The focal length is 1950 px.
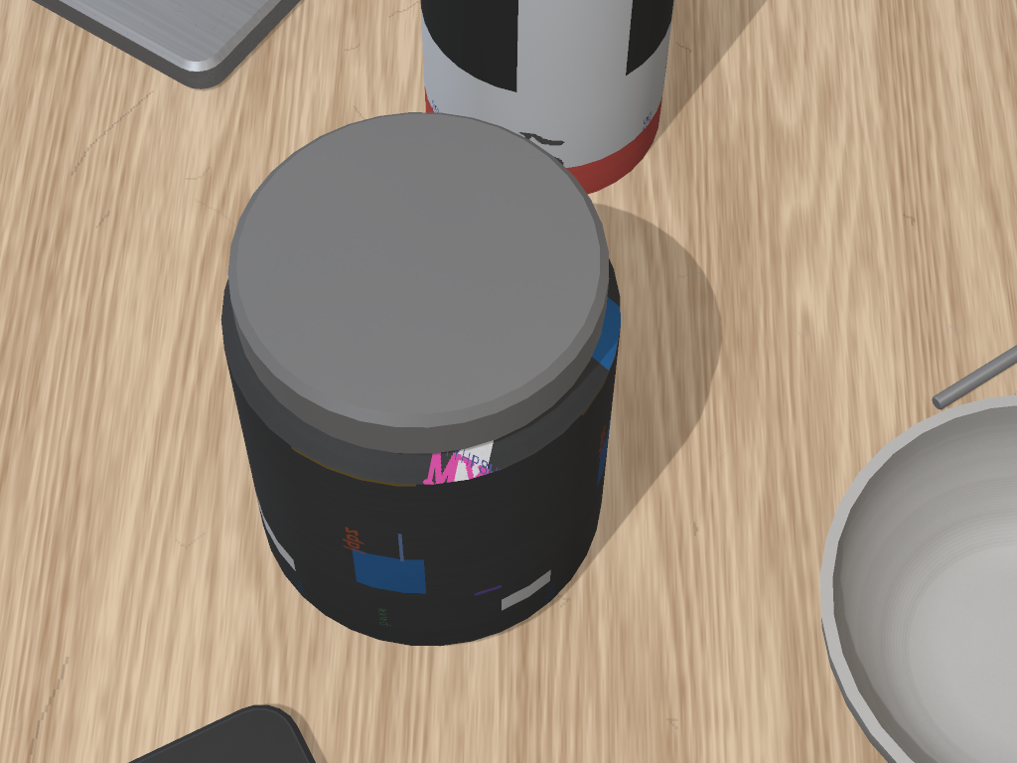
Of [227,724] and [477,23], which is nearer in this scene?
[227,724]

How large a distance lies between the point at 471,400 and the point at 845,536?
12.3cm

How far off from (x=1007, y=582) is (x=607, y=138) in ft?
0.529

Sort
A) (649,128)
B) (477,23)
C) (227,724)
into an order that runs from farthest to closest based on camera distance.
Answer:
(649,128) → (477,23) → (227,724)

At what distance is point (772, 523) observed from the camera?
507mm

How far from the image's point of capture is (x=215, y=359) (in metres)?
0.531

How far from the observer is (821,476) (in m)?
0.514

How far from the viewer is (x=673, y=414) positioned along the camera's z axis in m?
0.523

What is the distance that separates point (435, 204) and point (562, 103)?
111 mm

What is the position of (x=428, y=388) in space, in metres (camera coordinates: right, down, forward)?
(-0.016, 0.002, 0.397)

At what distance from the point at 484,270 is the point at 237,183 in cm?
16.9

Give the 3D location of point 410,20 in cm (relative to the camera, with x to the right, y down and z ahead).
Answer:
(-3.0, -11.0, 59.3)

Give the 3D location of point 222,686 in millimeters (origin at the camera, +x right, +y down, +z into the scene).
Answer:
(-70, 75, 482)

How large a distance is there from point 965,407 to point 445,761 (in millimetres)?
155

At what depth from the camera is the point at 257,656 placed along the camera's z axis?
0.486 meters

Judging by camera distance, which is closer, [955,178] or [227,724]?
[227,724]

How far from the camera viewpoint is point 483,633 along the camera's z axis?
1.576 feet

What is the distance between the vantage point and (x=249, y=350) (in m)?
0.408

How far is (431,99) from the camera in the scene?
554 millimetres

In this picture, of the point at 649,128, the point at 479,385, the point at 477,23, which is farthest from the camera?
the point at 649,128

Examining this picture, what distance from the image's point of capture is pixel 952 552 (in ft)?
1.629

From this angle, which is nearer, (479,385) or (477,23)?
(479,385)

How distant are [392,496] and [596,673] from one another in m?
0.097
